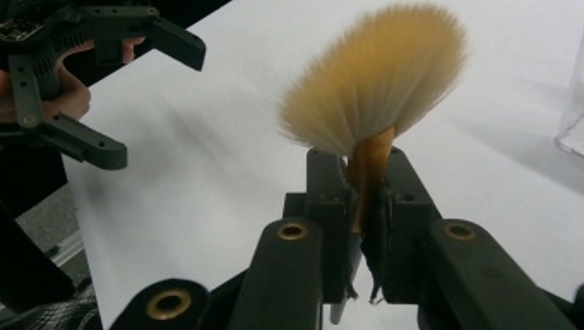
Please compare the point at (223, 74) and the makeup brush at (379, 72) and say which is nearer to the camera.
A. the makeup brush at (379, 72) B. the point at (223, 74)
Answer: A. the makeup brush at (379, 72)
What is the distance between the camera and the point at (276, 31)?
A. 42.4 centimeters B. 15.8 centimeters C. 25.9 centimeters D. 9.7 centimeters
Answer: A. 42.4 centimeters
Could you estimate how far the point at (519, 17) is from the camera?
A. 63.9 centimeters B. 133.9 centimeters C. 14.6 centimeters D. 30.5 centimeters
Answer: D. 30.5 centimeters
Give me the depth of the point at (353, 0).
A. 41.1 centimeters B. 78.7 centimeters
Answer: A. 41.1 centimeters
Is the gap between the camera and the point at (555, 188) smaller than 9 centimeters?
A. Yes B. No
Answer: B. No
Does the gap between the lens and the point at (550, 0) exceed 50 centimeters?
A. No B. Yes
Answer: A. No
